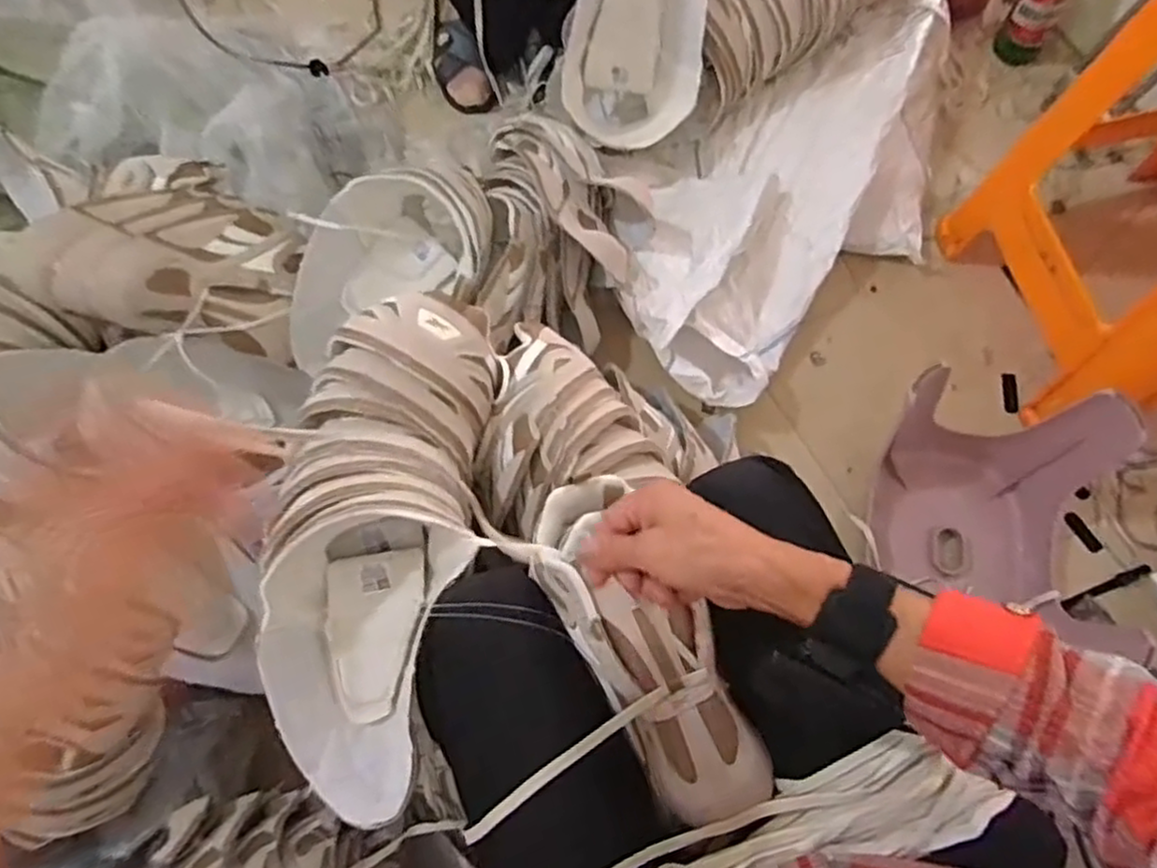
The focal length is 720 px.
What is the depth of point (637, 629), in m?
0.473
